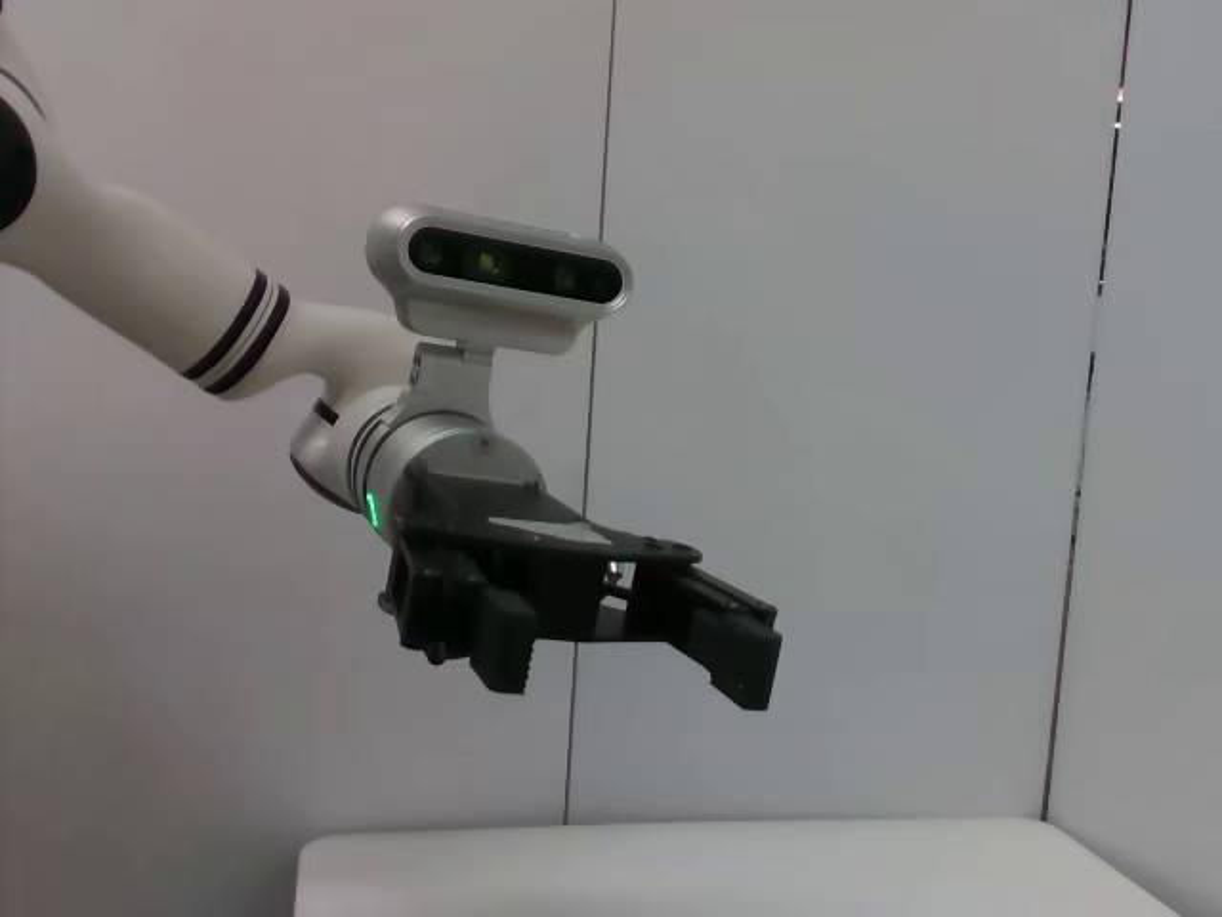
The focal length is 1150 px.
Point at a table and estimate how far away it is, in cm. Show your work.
Location: (724, 870)
Endpoints: (298, 867), (1112, 867)
Size in pixels = 1112 - 298 = 814 px
True size: about 65.4 cm
Distance = focal length * true size / size in pixels = 1150 * 65.4 / 814 = 92.4 cm
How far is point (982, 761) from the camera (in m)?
1.052
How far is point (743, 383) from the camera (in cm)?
96.3
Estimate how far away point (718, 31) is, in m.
0.923
